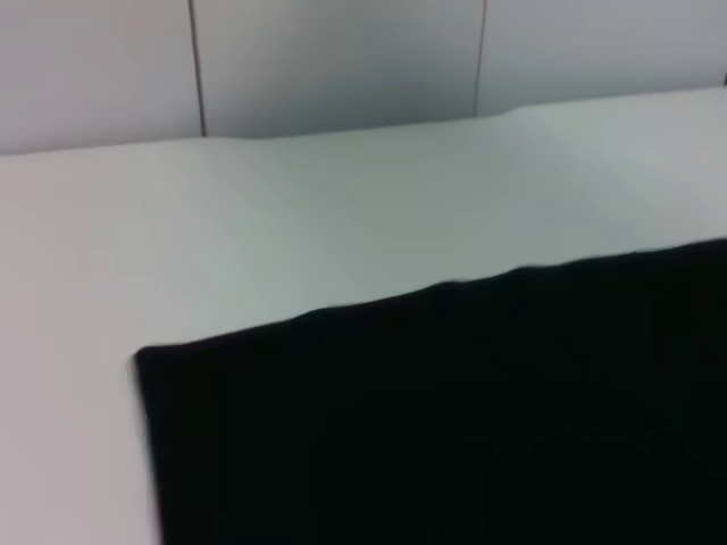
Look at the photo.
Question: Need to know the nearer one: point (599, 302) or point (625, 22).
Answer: point (599, 302)

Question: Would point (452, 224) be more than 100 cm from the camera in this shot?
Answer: No

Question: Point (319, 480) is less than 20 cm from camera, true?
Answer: No

